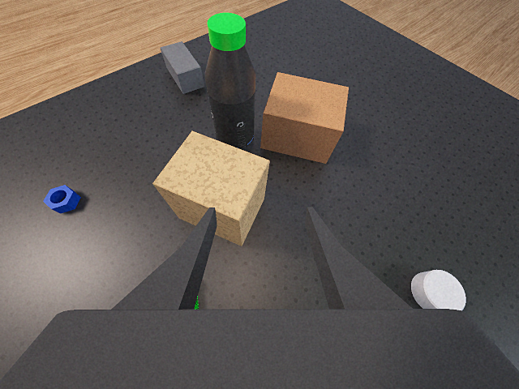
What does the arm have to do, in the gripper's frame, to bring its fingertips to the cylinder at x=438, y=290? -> right: 6.6 in, down: 4.0 in, forward: 1.2 in
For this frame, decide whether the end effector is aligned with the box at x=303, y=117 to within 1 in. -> no
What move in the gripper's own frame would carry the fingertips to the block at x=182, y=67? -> left: 4.3 in, up: 3.4 in, forward: 9.8 in
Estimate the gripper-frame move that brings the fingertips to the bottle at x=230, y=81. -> left: 1.1 in, up: 2.8 in, forward: 4.2 in
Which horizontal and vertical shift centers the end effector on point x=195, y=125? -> left: 3.6 in, up: 0.6 in
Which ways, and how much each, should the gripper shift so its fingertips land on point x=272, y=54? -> right: 0.8 in, up: 4.3 in, forward: 13.7 in
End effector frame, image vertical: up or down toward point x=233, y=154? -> up
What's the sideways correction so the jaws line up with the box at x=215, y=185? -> left: 1.5 in
